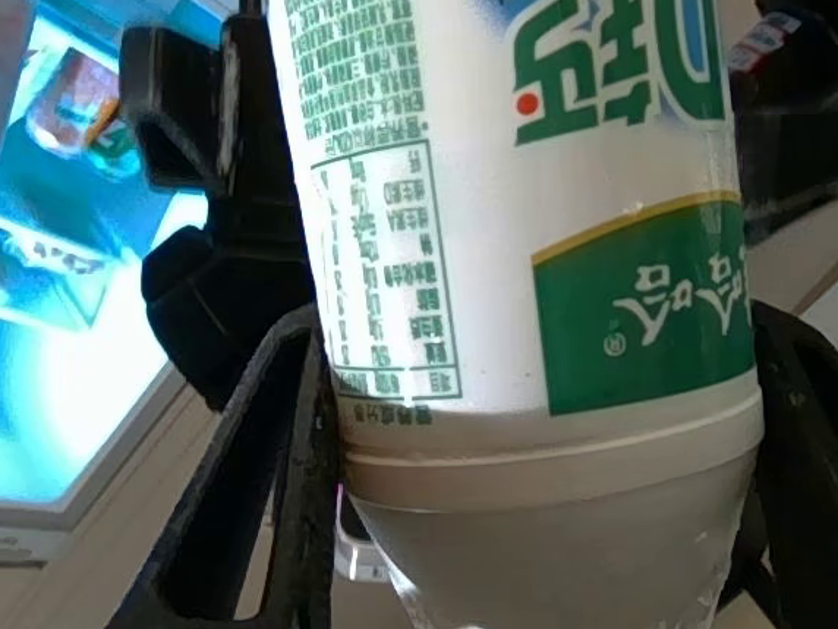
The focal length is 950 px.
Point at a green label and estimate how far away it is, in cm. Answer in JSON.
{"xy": [642, 296], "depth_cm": 8.6}
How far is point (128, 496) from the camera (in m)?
1.098
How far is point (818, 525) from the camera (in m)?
0.084
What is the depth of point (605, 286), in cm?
8.6
